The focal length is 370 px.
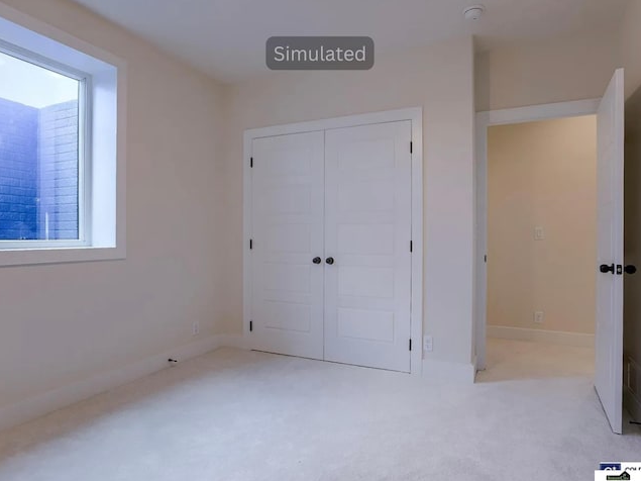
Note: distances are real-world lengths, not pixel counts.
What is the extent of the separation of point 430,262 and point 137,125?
8.17 feet

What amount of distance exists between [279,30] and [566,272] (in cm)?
359

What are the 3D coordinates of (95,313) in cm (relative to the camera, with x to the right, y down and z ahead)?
(-154, 50, 255)

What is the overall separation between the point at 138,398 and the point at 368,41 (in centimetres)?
303

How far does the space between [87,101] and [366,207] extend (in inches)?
89.2

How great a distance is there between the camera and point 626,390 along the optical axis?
235cm

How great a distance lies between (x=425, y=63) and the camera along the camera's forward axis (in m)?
2.92

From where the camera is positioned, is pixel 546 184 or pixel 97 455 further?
pixel 546 184

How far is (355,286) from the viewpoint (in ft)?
10.4

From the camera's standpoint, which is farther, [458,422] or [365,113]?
[365,113]

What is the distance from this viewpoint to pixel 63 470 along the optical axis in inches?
65.9

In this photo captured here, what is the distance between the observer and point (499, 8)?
7.97 ft

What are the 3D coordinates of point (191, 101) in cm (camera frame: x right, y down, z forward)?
(-117, -126, 338)

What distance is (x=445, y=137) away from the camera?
2861 millimetres

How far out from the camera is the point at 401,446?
6.16 ft

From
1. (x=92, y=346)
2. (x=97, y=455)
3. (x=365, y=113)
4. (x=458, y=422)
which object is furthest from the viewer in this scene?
(x=365, y=113)

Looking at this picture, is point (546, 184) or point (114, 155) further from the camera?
point (546, 184)

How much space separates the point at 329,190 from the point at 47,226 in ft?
6.84

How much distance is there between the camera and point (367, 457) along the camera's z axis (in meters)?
1.78

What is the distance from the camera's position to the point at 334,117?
3234mm

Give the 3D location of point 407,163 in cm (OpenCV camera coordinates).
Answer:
(69, -62, 297)

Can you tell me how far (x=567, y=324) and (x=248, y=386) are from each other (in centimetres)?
328

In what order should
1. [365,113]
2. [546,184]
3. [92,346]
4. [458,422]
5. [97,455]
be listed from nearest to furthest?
[97,455], [458,422], [92,346], [365,113], [546,184]
